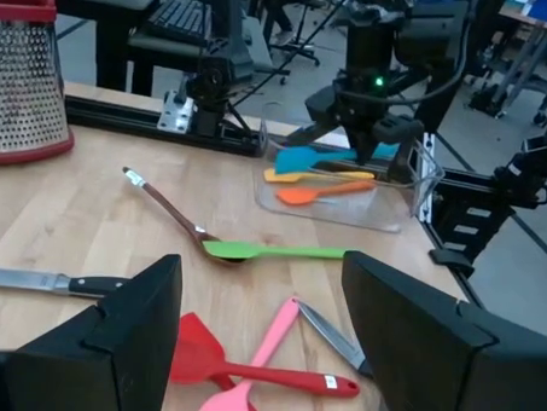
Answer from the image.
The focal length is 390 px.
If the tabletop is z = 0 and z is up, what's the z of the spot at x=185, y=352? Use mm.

27 mm

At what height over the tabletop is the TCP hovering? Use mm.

245 mm

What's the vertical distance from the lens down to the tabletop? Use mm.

320 mm

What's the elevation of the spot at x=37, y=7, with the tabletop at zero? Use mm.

198 mm

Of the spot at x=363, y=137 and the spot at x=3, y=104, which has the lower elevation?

the spot at x=3, y=104

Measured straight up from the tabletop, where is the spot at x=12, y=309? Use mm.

0 mm

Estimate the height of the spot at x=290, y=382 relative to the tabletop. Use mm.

16 mm

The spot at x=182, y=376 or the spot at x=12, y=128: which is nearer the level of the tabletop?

the spot at x=182, y=376

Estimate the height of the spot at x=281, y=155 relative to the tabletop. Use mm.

26 mm

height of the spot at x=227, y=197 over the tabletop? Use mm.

0 mm

